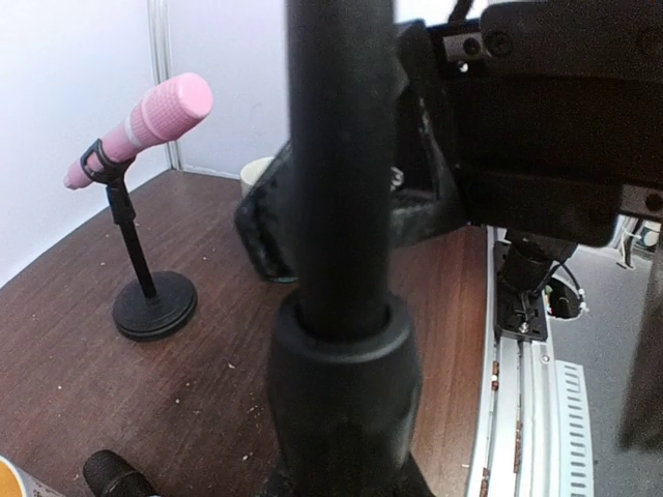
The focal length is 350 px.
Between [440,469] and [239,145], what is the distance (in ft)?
2.31

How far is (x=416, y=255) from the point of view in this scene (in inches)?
19.59

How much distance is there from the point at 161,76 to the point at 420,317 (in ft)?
2.43

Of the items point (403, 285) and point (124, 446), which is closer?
point (124, 446)

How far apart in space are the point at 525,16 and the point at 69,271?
23.78 inches

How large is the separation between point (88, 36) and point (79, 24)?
0.112 ft

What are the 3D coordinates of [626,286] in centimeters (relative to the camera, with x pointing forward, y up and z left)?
(44.5, -4.5, -47.5)

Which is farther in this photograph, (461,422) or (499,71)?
(461,422)

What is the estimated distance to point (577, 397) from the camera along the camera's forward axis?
0.978 feet

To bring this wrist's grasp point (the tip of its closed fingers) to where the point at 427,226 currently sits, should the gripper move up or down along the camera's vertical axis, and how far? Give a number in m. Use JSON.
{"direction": "up", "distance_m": 0.062}

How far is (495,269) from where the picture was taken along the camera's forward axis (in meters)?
0.47

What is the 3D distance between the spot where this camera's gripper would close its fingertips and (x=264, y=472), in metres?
0.21

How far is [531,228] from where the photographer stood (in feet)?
0.32

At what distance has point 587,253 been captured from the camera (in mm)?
516

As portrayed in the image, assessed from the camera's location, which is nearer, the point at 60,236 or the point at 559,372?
the point at 559,372

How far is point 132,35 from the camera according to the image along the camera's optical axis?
21.37 inches

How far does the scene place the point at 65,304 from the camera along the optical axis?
378mm

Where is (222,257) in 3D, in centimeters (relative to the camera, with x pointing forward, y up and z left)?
(47.8, 0.3, 16.9)

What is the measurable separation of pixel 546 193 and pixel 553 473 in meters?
0.29

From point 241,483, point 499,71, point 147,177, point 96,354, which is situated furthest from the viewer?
point 147,177

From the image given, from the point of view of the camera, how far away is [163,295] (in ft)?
1.26

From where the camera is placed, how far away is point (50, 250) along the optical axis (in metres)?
0.48

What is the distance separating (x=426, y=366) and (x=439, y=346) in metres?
0.03

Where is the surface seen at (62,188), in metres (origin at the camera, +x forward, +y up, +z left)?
(0.507, 0.133, 0.526)

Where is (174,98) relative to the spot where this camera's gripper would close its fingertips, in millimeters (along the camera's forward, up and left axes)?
(106, 160, 112)

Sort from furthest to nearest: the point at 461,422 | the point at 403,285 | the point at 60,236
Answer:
the point at 60,236 > the point at 403,285 > the point at 461,422

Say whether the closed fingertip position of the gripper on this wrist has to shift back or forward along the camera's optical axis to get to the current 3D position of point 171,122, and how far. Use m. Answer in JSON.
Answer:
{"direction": "forward", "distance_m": 0.118}
